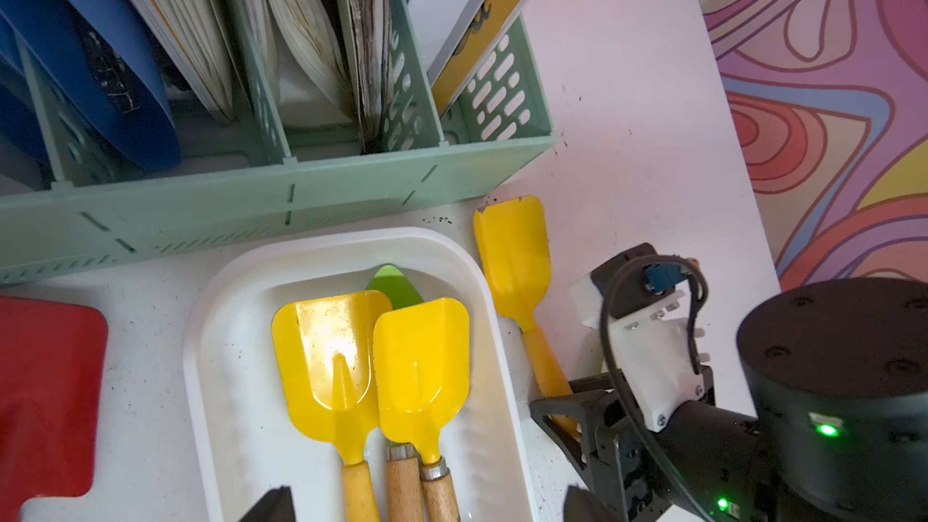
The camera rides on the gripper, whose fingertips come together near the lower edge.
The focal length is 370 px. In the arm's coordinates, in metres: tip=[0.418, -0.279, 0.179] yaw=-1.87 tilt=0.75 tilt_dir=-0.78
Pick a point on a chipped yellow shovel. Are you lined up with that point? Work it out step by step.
Chipped yellow shovel: at (323, 329)
Where the gripper would land if it went straight down: (331, 430)
Offset right in the picture: about -0.009 m
Offset up in the picture: about 0.058 m
Picture right, in the arm's axes = (cos(yaw), sin(yaw)) = (cos(-1.87), sin(-1.87)) = (-0.295, -0.956)
Picture up, in the arm's axes = (-sin(yaw), cos(yaw)) = (0.956, -0.295)
Move = offset right * picture right + offset up * picture up = -0.009 * (-0.295, -0.956) + 0.058 * (0.956, -0.295) = (0.058, -0.009) m
Target = tip + move = (0.418, -0.279) + (0.058, -0.009) = (0.476, -0.288) m
Distance to move = sqrt(0.058^2 + (-0.009)^2) = 0.059 m
Lined up (within 0.02 m)? 0.059 >= 0.02, so no
